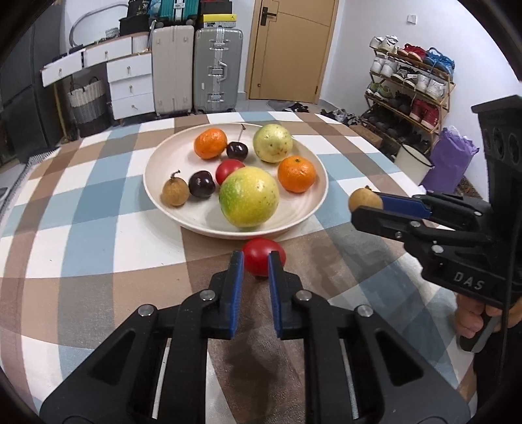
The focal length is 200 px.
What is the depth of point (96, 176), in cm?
24.4
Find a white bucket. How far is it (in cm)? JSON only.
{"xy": [410, 161], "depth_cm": 104.7}
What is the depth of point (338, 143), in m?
0.41
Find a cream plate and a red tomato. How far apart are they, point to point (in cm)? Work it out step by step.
Cream plate: pixel (200, 215), depth ≈ 21.4 cm
Red tomato: pixel (229, 165), depth ≈ 23.2 cm
Gap in the image plane ≈ 6.5 cm
Depth gap = 23.2 - 21.4 = 1.8 cm
Total distance = √(gap in the image plane² + depth gap²) = √(6.5² + 1.8²) = 6.7 cm
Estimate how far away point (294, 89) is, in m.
2.28
